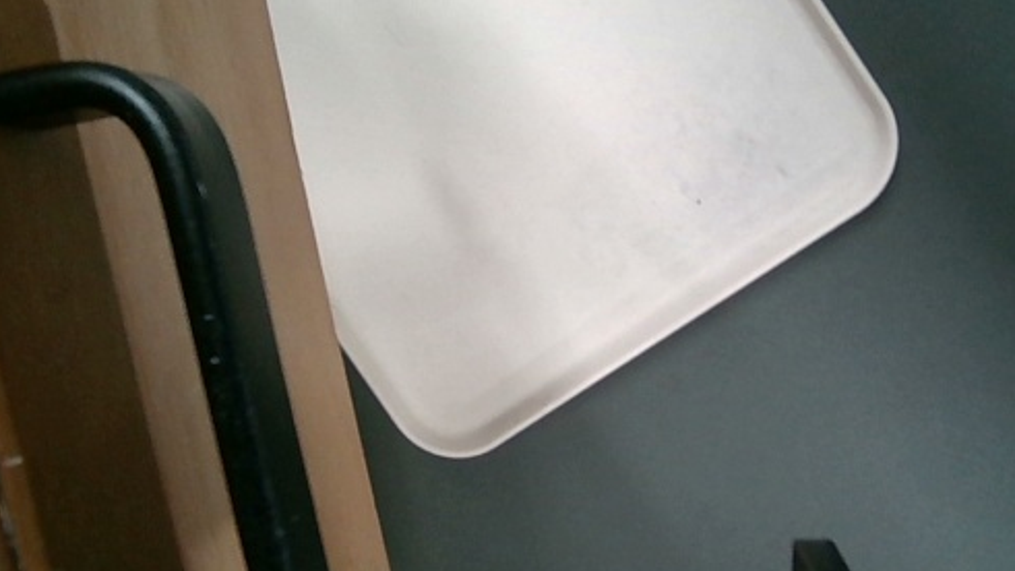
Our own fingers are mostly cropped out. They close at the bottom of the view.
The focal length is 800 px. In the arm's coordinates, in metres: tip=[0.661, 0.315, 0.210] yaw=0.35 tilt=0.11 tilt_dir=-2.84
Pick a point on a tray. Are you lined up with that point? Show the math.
Tray: pixel (581, 104)
Where the gripper would land: (632, 336)
Offset right in the image ≈ -0.021 m
Offset up in the image ≈ 0.108 m
Image right, in the arm's axes = (cos(yaw), sin(yaw)) = (cos(0.35), sin(0.35)) = (0.939, 0.343)
Image up, in the arm's axes = (-sin(yaw), cos(yaw)) = (-0.343, 0.939)
Move = offset right * image right + offset up * image up = -0.021 * (0.939, 0.343) + 0.108 * (-0.343, 0.939) = (-0.057, 0.094) m
New position = tip + move = (0.661, 0.315) + (-0.057, 0.094) = (0.604, 0.409) m
Distance to move = sqrt((-0.057)^2 + 0.094^2) = 0.110 m
Lined up (within 0.02 m)? 0.110 >= 0.02, so no
